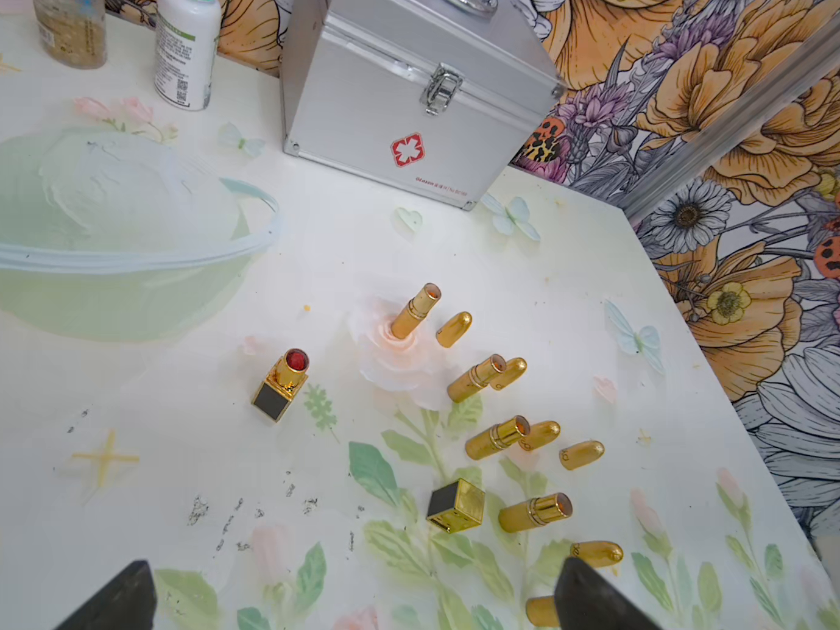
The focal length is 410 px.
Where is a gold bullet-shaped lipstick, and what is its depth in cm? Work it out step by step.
Pixel: (420, 305)
Edge pixels: (395, 337), (435, 285)
Apparent size = √((435 − 395)² + (337 − 285)²) = 66 px
Real size ≈ 6.1 cm
Distance = focal length × real size / apparent size = 410 × 6.1 / 66 = 37.9 cm
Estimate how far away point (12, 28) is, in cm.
36.1
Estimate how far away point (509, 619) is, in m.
0.30
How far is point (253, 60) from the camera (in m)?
0.52
